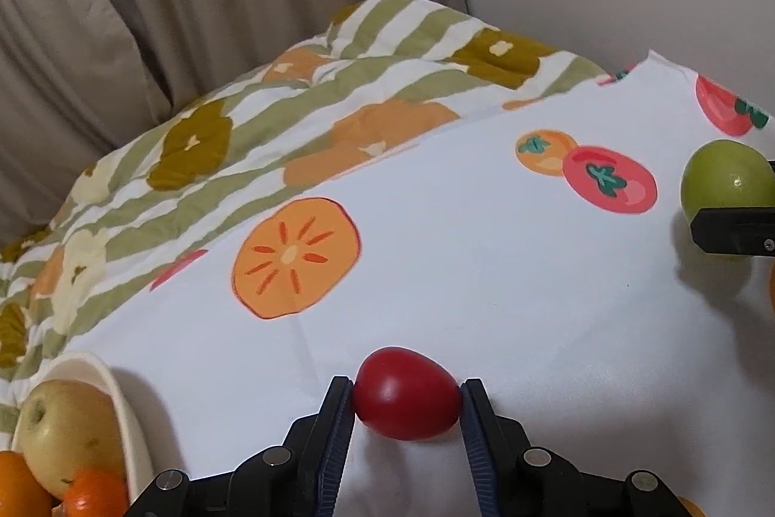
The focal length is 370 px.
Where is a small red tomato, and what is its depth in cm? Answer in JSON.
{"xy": [405, 396], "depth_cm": 10.7}
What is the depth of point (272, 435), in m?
0.148
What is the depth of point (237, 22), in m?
0.795
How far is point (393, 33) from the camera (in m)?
0.728
